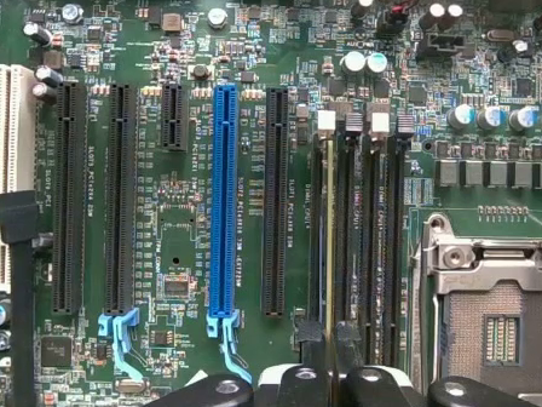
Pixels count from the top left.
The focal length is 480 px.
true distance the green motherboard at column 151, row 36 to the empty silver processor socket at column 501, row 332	190 millimeters.
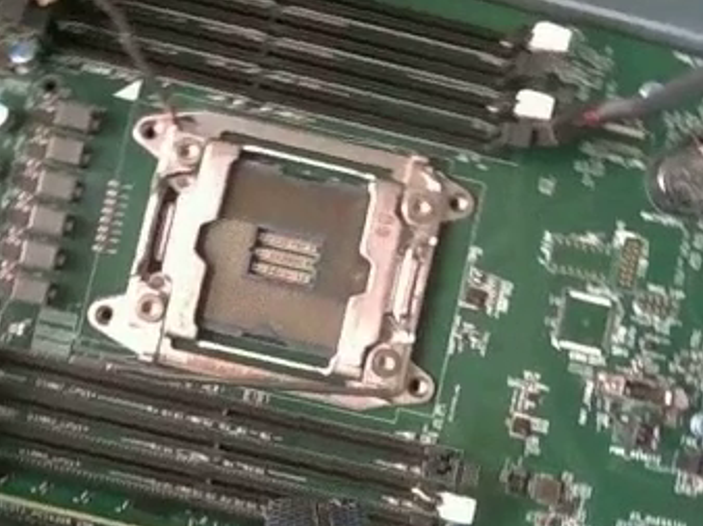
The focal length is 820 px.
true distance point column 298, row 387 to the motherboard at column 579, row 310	88 millimeters.
